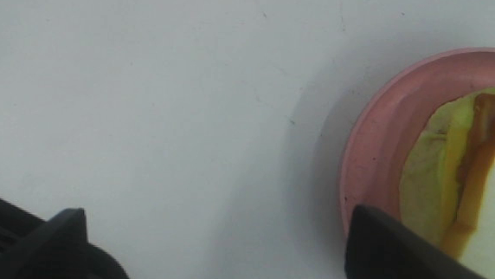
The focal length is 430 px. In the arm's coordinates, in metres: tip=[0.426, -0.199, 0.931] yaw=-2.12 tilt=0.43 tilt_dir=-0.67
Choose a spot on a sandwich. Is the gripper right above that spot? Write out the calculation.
Sandwich: pixel (452, 182)
Where the gripper would land: (197, 187)
Gap right in the image ≈ 0.166 m
Gap up in the image ≈ 0.005 m
Image right, in the arm's axes = (cos(yaw), sin(yaw)) = (cos(-2.12), sin(-2.12)) = (-0.522, -0.853)
Image up, in the arm's axes = (-sin(yaw), cos(yaw)) = (0.853, -0.522)
Move = gap right × image right + gap up × image up = 0.166 × (-0.522, -0.853) + 0.005 × (0.853, -0.522) = (-0.082, -0.144) m
Goal = tip + move = (0.426, -0.199) + (-0.082, -0.144) = (0.344, -0.343) m
Length of the move = √((-0.082)² + (-0.144)²) = 0.166 m
Lined up (within 0.02 m)? 0.166 ≥ 0.02, so no
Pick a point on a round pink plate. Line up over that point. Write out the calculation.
Round pink plate: pixel (374, 152)
Where the gripper would land: (197, 187)
Gap right in the image ≈ 0.126 m
Gap up in the image ≈ 0.024 m
Image right, in the arm's axes = (cos(yaw), sin(yaw)) = (cos(-2.12), sin(-2.12)) = (-0.522, -0.853)
Image up, in the arm's axes = (-sin(yaw), cos(yaw)) = (0.853, -0.522)
Move = gap right × image right + gap up × image up = 0.126 × (-0.522, -0.853) + 0.024 × (0.853, -0.522) = (-0.045, -0.120) m
Goal = tip + move = (0.426, -0.199) + (-0.045, -0.120) = (0.381, -0.319) m
Length of the move = √((-0.045)² + (-0.120)²) = 0.128 m
Lined up to begin with (within 0.02 m)? 0.128 ≥ 0.02, so no
